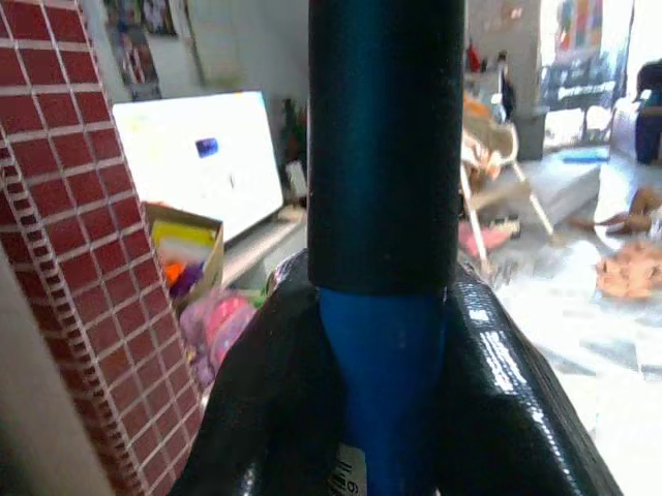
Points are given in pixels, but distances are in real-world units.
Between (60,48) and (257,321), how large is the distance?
620mm

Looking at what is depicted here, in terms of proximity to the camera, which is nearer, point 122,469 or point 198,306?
point 122,469

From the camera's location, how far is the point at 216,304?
0.970m

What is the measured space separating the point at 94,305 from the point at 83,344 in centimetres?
5.2

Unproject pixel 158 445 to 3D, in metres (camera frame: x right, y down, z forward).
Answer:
(-0.281, 0.329, 0.668)

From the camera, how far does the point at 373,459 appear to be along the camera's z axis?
6.3cm

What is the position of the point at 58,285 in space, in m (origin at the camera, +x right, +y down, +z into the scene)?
(-0.343, 0.057, 0.519)

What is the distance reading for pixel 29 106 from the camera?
0.489 meters

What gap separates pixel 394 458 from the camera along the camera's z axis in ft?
0.205

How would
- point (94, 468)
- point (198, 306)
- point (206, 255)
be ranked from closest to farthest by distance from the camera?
point (94, 468) < point (198, 306) < point (206, 255)

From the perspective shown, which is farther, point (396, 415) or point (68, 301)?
point (68, 301)

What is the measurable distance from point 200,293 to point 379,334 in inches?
39.72

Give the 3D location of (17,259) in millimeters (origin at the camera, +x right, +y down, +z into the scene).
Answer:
(-387, 24, 510)

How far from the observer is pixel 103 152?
0.579 m

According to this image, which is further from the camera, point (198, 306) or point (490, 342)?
point (198, 306)

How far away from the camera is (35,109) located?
49.5 centimetres

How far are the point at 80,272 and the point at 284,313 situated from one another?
0.580 m

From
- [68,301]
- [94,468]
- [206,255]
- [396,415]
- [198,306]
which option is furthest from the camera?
[206,255]

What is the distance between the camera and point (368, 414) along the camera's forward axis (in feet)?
0.200

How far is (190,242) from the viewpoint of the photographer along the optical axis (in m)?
1.149

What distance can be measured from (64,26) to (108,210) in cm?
23.5

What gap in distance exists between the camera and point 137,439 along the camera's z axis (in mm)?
626

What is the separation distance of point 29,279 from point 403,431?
59.9 centimetres
